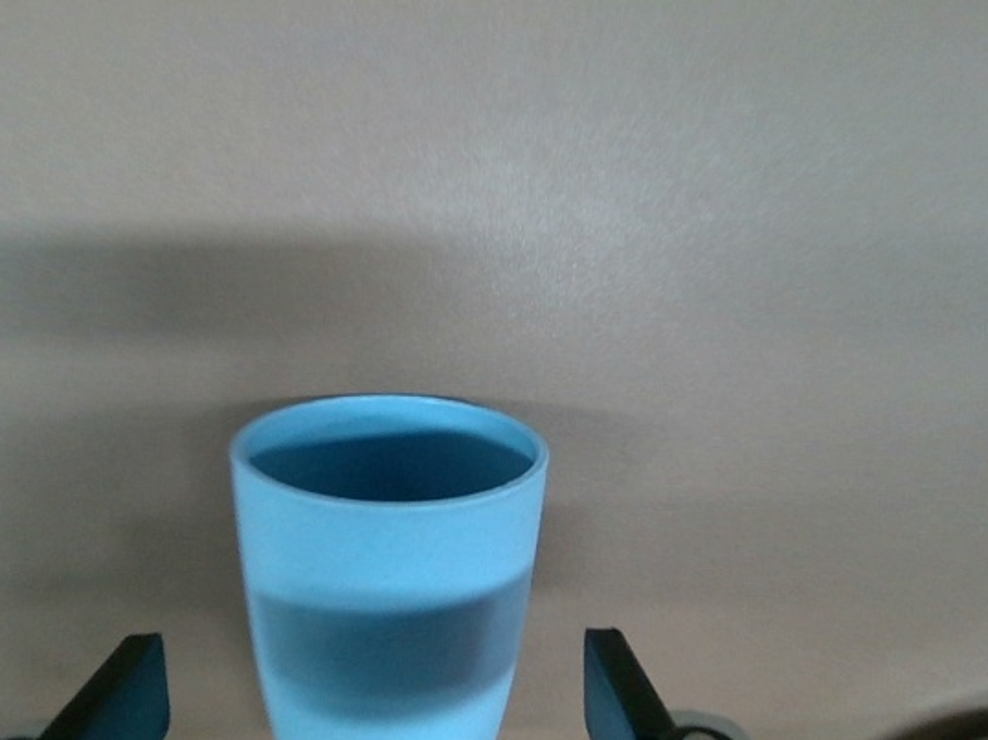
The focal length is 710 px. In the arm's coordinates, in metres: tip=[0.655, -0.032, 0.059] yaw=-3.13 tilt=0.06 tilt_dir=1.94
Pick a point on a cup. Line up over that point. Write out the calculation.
Cup: pixel (388, 548)
Spot straight below the gripper: (376, 643)
Gap right in the picture ≈ 0.003 m
Gap up in the picture ≈ 0.027 m
Picture right, in the arm's axes = (cos(yaw), sin(yaw)) = (cos(-3.13), sin(-3.13)) = (-1.000, -0.012)
Picture up, in the arm's axes = (-sin(yaw), cos(yaw)) = (0.012, -1.000)
Move = gap right × picture right + gap up × picture up = 0.003 × (-1.000, -0.012) + 0.027 × (0.012, -1.000) = (-0.003, -0.027) m
New position = tip + move = (0.655, -0.032) + (-0.003, -0.027) = (0.652, -0.059) m
Distance to move = √((-0.003)² + (-0.027)²) = 0.027 m
Lined up already (within 0.02 m)? 0.027 ≥ 0.02, so no
